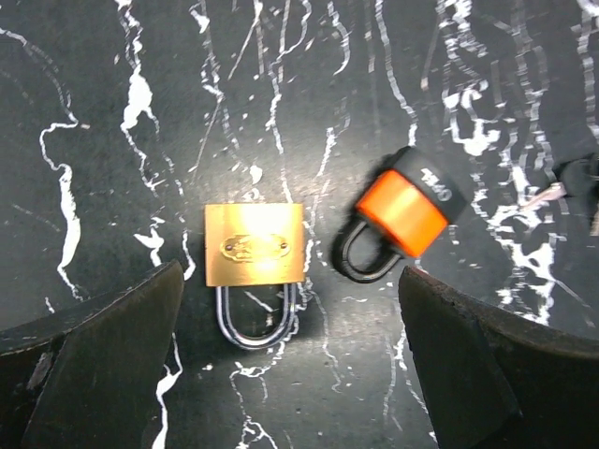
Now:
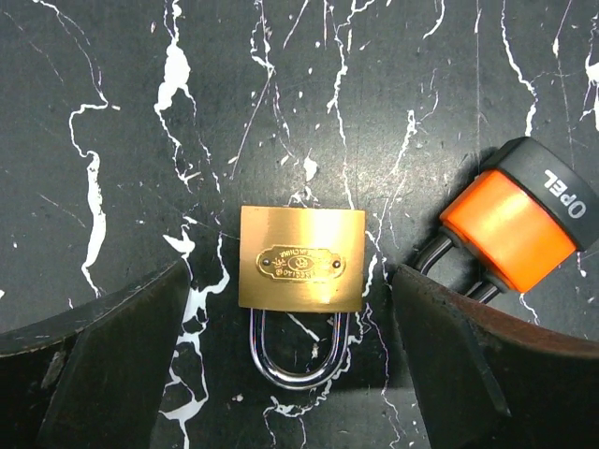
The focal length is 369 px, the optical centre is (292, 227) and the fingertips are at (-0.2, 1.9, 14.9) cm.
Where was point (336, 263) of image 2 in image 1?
[283, 245]
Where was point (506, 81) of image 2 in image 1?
[395, 107]
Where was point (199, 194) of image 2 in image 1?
[165, 197]
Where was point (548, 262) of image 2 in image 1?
[431, 234]
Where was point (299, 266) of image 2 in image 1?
[255, 249]
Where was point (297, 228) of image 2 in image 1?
[251, 220]
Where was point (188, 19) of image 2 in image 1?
[148, 53]
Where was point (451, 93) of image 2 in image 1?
[357, 115]
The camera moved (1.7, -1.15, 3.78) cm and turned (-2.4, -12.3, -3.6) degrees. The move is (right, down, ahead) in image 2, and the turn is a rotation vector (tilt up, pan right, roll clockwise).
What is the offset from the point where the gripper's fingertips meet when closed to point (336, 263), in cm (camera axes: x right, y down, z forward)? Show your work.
In image 1: (283, 245)
Lens distortion: small
Corrected for the turn = (283, 245) rotated by (2.4, 12.3, 3.6) degrees = (362, 232)
Disparity in y = 232 - 263 = -31 px
Pixels from centre = 232 - 227 = 5 px
Depth = (focal length × move down - pixels from centre × move ahead) / disparity = (369 × (-1.15) - 5 × 3.78) / (-31) = (-424.35 - 18.9) / (-31) = -443.25 / (-31) = 14.3 cm
Right of the camera = (x - centre x) × depth / focal length = (336 - 292) × 14.3 / 369 = 1.7 cm
Down from the camera = (y - centre y) × depth / focal length = (263 - 227) × 14.3 / 369 = 1.4 cm
Offset = (right, down, depth) - fingertips = (1.7, 1.4, 14.3) - (-0.2, 1.9, 14.9) = (1.9, -0.5, -0.6) cm
If I closed now, would that point be between the fingertips? yes
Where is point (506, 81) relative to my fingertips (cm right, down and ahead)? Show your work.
In image 1: (395, 107)
Lens distortion: small
Corrected for the turn = (395, 107) rotated by (2.4, 12.3, 3.6) degrees = (499, 88)
Disparity in x = 499 - 506 = -7 px, too small to triangulate
Depth by eye ≈ 15.0 cm
Right of the camera ≈ 8.9 cm
Down from the camera ≈ -6.0 cm
Offset = (right, down, depth) - fingertips = (8.9, -6.0, 15.0) - (-0.2, 1.9, 14.9) = (9.1, -7.9, 0.1) cm
If I closed now, would that point be between the fingertips? no
